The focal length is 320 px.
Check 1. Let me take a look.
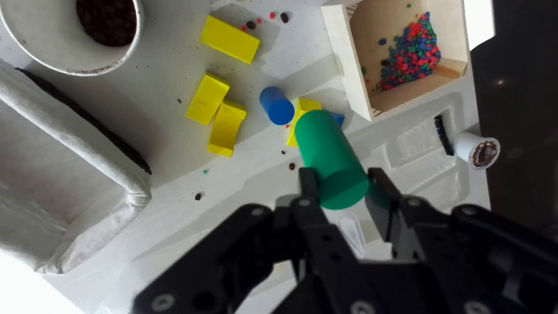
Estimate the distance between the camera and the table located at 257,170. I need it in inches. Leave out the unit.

16.9

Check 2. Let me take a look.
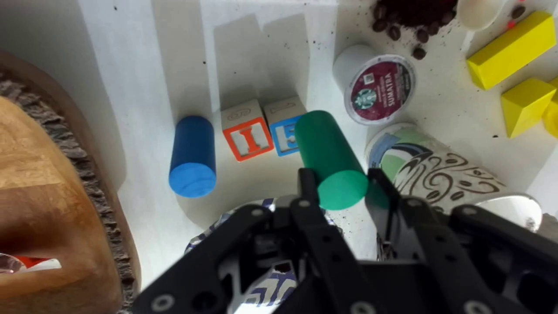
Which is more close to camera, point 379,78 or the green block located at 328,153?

green block located at 328,153

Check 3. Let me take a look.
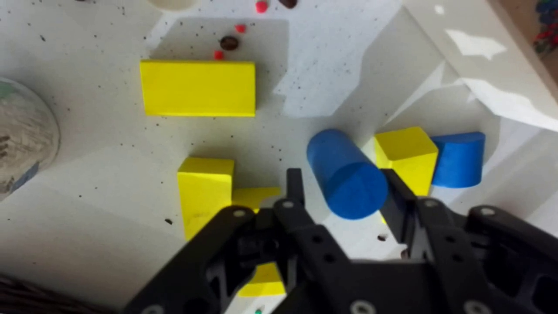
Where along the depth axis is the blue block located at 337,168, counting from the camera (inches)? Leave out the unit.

5.9

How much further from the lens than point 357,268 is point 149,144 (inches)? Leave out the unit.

4.1

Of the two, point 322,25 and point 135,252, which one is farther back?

point 135,252

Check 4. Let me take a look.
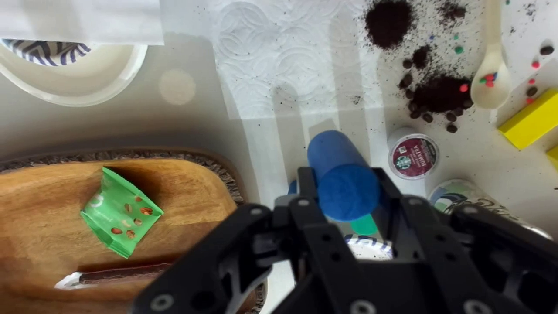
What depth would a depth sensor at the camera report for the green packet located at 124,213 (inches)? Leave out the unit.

15.7

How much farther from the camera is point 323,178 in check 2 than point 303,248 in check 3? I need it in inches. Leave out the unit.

2.5

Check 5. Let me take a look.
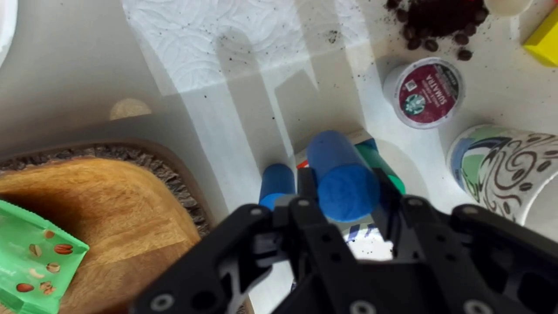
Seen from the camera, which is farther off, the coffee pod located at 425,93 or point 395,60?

point 395,60

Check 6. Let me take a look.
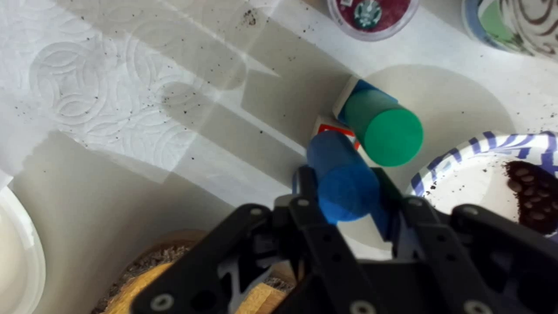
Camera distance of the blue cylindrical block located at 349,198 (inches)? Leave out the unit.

6.0

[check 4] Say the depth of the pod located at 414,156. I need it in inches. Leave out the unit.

12.4

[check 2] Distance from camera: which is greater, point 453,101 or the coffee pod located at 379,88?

point 453,101

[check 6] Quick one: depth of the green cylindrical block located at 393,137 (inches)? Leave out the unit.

5.7

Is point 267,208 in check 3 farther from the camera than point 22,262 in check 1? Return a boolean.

false

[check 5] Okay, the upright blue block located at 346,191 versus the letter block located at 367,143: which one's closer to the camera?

upright blue block

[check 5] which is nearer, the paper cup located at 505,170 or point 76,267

paper cup located at 505,170

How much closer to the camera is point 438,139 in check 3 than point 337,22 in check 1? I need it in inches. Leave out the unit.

5.5

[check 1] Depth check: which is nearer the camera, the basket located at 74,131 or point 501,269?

point 501,269

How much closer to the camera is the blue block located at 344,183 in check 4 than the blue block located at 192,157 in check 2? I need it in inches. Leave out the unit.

1.7

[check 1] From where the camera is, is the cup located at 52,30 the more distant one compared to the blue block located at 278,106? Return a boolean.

false

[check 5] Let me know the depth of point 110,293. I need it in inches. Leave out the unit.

12.3

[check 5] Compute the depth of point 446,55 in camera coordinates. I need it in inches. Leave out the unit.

10.0

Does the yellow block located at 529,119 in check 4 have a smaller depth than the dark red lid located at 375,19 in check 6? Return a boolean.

false

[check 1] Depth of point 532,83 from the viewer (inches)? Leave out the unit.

51.8

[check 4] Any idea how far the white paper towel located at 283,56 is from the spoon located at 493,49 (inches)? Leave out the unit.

7.9

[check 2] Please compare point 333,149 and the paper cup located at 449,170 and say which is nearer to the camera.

point 333,149

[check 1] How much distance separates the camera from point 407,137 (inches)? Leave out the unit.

18.2

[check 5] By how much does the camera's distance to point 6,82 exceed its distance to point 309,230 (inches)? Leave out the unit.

6.3

